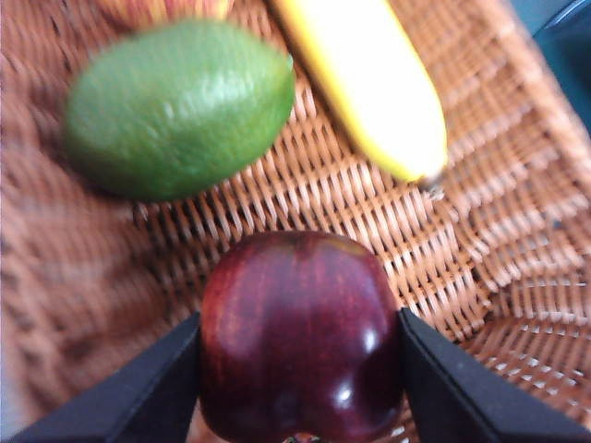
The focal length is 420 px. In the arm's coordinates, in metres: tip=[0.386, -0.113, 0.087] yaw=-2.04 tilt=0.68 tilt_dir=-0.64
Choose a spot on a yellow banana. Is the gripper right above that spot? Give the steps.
Yellow banana: at (354, 45)
Where the gripper would land: (305, 322)
Offset right in the picture: about 0.021 m
Offset up in the picture: about 0.107 m
Picture right, in the arm's axes = (cos(yaw), sin(yaw)) = (cos(-2.04), sin(-2.04)) = (-0.452, -0.892)
Picture up, in the arm's axes = (-sin(yaw), cos(yaw)) = (0.892, -0.452)
Move = offset right * picture right + offset up * picture up = 0.021 * (-0.452, -0.892) + 0.107 * (0.892, -0.452) = (0.086, -0.067) m
Goal = tip + move = (0.386, -0.113) + (0.086, -0.067) = (0.472, -0.180) m
Distance to move = sqrt(0.086^2 + (-0.067)^2) = 0.109 m
Lined up (within 0.02 m)? 0.109 >= 0.02, so no
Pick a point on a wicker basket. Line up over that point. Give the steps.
Wicker basket: at (489, 260)
Where the gripper would land: (305, 322)
Offset right in the picture: about 0.087 m
Offset up in the picture: about 0.031 m
Picture right, in the arm's axes = (cos(yaw), sin(yaw)) = (cos(-2.04), sin(-2.04)) = (-0.452, -0.892)
Picture up, in the arm's axes = (-sin(yaw), cos(yaw)) = (0.892, -0.452)
Move = offset right * picture right + offset up * picture up = 0.087 * (-0.452, -0.892) + 0.031 * (0.892, -0.452) = (-0.012, -0.092) m
Goal = tip + move = (0.386, -0.113) + (-0.012, -0.092) = (0.374, -0.205) m
Distance to move = sqrt((-0.012)^2 + (-0.092)^2) = 0.093 m
Lined up to begin with (within 0.02 m)? 0.093 >= 0.02, so no
